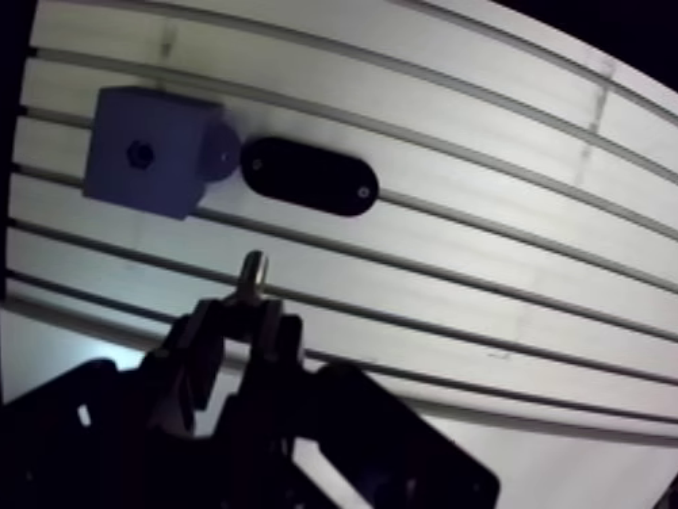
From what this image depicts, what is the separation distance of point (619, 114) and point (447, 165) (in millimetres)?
163

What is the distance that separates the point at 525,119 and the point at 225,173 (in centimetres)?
23.8

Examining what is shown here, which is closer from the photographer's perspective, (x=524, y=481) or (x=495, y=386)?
(x=495, y=386)

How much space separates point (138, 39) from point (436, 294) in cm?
31.7

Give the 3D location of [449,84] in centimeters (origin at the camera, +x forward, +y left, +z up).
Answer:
(38.3, -8.6, 13.3)

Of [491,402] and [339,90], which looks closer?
[339,90]

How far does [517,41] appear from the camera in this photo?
0.372m

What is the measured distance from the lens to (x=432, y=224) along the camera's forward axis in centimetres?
41.1

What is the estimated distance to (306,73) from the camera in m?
0.368

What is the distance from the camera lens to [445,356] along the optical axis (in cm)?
45.1

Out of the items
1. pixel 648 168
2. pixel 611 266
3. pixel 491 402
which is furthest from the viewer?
pixel 491 402

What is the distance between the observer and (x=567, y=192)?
1.361 ft

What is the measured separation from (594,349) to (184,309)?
38.6 cm

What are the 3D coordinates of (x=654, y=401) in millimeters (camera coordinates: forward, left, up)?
(490, -357, -163)

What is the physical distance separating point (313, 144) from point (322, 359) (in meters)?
0.184

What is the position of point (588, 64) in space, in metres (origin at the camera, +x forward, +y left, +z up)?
(0.372, -0.205, 0.158)

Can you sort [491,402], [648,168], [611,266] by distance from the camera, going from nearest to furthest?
[648,168], [611,266], [491,402]

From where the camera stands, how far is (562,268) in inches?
16.94

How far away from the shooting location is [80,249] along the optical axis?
0.402 metres

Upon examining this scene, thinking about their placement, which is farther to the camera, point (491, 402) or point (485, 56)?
point (491, 402)

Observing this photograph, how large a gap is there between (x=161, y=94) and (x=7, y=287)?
243 mm

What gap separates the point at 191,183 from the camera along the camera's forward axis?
0.323m

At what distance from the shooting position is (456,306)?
17.16 inches
